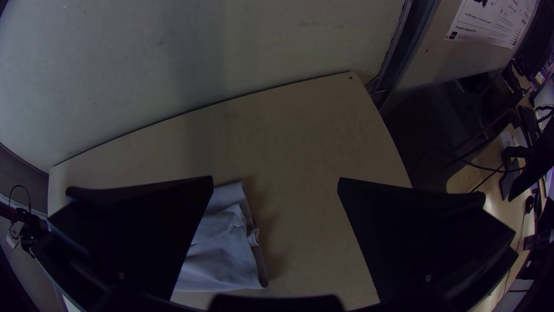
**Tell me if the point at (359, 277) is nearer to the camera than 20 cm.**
no

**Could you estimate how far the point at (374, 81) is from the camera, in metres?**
I'd say 0.524 m.

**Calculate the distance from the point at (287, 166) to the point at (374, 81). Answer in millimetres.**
roughly 382 mm

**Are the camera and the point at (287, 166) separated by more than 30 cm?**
yes

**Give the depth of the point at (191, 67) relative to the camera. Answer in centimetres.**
Roughly 34.4 cm.

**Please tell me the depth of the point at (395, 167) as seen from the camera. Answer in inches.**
Roughly 13.1 in.

